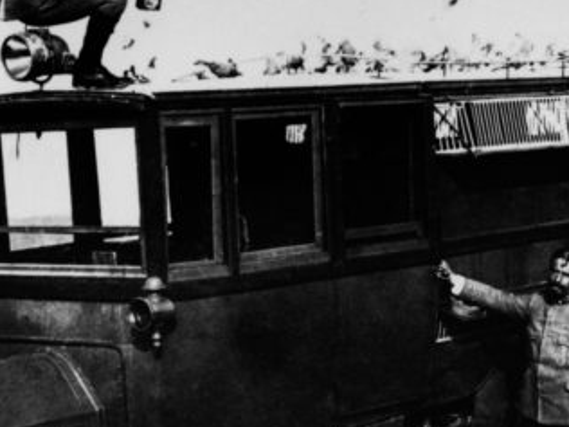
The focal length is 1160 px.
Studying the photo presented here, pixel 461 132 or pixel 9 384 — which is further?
pixel 461 132

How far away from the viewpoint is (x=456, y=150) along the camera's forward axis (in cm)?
682

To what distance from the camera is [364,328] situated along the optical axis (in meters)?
6.36

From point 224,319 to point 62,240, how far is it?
6.33 feet

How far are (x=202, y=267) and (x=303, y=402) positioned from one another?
1.00m

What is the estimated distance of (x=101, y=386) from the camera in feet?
18.1

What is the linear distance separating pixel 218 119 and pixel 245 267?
745mm

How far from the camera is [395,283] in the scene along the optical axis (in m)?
6.54

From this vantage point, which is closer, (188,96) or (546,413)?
(188,96)

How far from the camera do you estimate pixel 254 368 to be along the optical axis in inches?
229

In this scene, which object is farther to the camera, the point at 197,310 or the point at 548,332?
the point at 548,332

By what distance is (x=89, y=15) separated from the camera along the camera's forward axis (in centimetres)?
567

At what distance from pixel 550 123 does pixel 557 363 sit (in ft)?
5.87

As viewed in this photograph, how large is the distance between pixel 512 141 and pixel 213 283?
2.51 m

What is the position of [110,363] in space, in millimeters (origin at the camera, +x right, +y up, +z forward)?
(-822, -709, 5506)

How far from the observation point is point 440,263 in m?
6.77

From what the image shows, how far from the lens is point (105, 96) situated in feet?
17.6

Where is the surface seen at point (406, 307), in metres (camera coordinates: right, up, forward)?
(0.70, -0.54, 6.61)

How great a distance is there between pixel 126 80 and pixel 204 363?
4.69 feet

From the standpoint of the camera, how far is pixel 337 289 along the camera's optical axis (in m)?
6.21

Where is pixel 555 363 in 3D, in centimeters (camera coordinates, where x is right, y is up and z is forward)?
(154, -85, 652)
